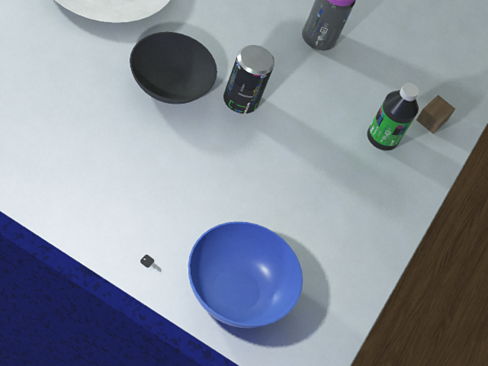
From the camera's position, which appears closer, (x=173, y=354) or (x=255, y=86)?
(x=173, y=354)

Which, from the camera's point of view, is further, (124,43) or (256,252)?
(124,43)

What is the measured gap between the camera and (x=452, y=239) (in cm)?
294.2

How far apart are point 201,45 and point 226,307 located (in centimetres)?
50.2

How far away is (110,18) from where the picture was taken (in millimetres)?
1915

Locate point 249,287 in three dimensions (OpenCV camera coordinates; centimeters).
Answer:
(0.9, 16.9, 169.5)

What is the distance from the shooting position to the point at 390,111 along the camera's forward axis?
6.049 feet

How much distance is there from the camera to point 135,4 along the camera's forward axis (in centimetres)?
196.6

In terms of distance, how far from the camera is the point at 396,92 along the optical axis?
184.8 centimetres

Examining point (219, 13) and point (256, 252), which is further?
point (219, 13)

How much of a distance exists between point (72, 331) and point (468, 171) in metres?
2.216

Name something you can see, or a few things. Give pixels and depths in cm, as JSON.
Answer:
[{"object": "bowl", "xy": [173, 67], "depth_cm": 190.8}, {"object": "bottle", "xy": [393, 117], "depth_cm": 184.7}]

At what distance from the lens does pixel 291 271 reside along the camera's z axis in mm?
1683

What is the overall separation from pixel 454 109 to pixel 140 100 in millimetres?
587

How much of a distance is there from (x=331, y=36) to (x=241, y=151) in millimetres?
310

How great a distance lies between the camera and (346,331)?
1697 mm

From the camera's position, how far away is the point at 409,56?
206.9 centimetres

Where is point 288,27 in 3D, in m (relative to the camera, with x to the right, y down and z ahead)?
(0.086, -0.300, 2.035)
